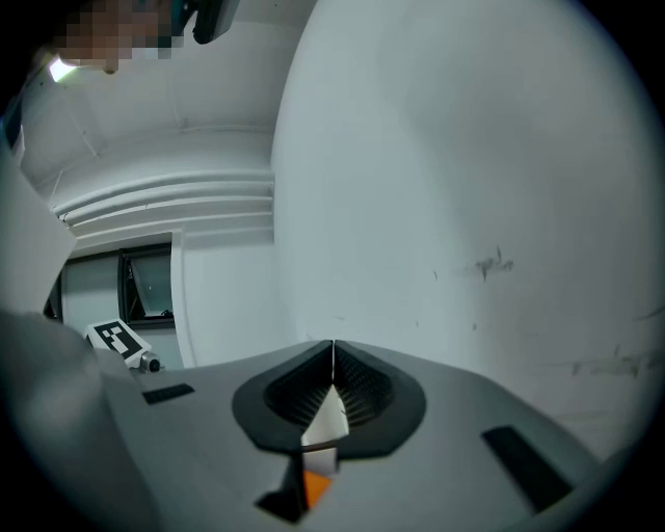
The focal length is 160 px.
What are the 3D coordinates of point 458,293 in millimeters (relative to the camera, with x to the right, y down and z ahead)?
(97, 24, 103)

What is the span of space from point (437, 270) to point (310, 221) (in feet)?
1.138

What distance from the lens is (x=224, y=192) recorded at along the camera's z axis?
41.05 inches

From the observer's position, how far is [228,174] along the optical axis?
90.2 cm

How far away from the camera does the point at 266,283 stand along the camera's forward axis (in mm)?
1230

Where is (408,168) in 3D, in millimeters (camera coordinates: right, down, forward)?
(72, -91, 131)

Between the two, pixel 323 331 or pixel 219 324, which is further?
pixel 219 324

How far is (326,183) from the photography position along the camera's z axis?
0.297 meters

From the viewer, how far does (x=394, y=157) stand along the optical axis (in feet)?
0.470

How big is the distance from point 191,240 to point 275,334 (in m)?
1.057

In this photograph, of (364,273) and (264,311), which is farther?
(264,311)

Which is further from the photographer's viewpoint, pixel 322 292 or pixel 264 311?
pixel 264 311

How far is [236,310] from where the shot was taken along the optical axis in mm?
1092

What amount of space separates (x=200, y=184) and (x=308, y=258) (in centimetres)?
112.8

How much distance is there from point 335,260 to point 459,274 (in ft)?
0.722

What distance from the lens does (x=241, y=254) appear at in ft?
3.959

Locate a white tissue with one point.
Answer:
(326, 420)

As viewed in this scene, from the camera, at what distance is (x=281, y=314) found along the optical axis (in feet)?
3.948
